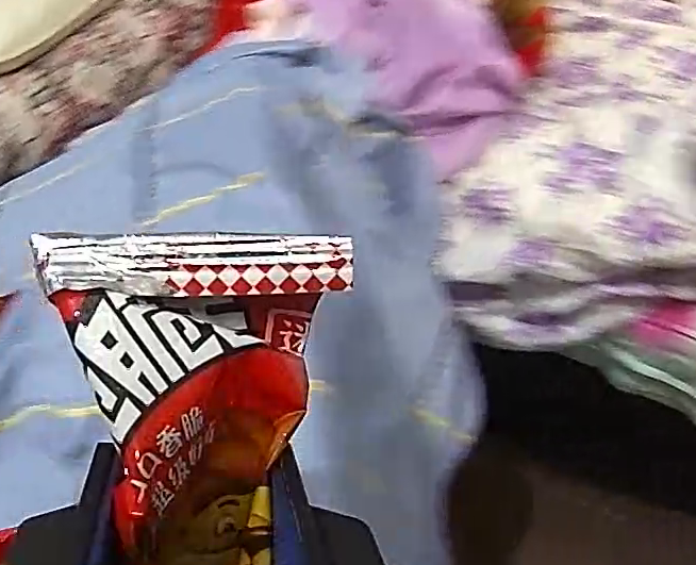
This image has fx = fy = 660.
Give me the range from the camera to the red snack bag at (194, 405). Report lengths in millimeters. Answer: Roughly 101 mm.
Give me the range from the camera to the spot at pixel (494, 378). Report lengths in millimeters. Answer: Roughly 833 mm.
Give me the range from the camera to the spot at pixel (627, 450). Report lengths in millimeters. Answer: Roughly 694 mm.
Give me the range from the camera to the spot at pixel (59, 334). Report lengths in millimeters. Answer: Roughly 329 mm.
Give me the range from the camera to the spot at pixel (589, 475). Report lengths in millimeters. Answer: Roughly 691 mm.
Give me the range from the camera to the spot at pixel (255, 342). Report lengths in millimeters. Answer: Roughly 107 mm.
